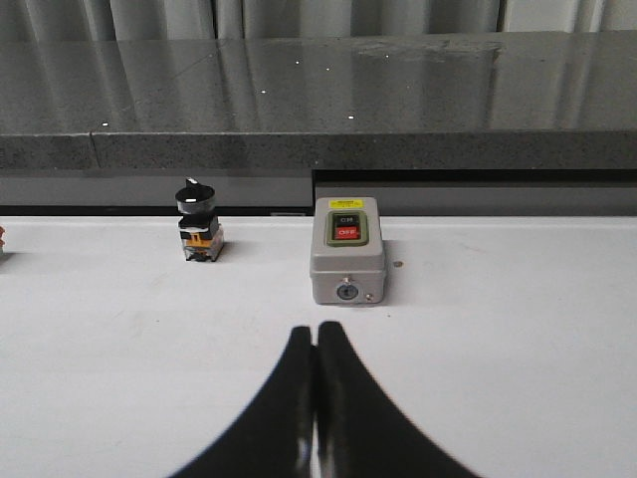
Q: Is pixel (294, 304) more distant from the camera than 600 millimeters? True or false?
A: false
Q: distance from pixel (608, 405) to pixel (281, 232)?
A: Roughly 31.1 centimeters in a straight line.
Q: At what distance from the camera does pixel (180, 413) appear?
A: 30.9 centimeters or so.
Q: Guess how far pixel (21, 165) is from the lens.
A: Estimated at 51.6 centimeters.
